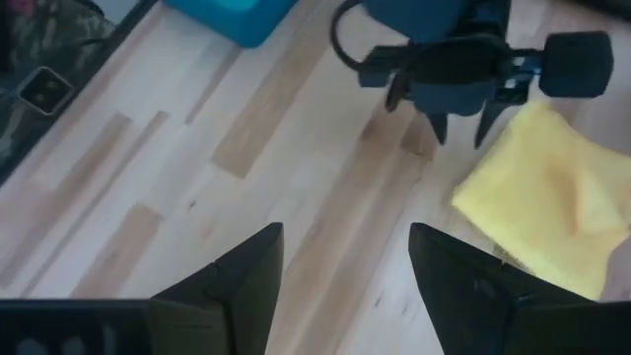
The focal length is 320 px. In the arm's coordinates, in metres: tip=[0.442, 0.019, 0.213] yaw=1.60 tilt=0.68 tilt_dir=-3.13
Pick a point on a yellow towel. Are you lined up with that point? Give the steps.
Yellow towel: at (544, 193)
Spot straight below the gripper: (324, 268)
Error right in the picture ≈ 0.234 m
Error up in the picture ≈ 0.076 m
Picture right, in the arm's axes = (cos(yaw), sin(yaw)) = (cos(1.60), sin(1.60)) = (-0.029, 1.000)
Picture up, in the arm's axes = (-sin(yaw), cos(yaw)) = (-1.000, -0.029)
Move = error right × picture right + error up × picture up = 0.234 × (-0.029, 1.000) + 0.076 × (-1.000, -0.029) = (-0.083, 0.232) m
New position = tip + move = (0.442, 0.019) + (-0.083, 0.232) = (0.359, 0.251) m
Length of the move = √((-0.083)² + 0.232²) = 0.246 m
Lined up (within 0.02 m)? 0.246 ≥ 0.02, so no
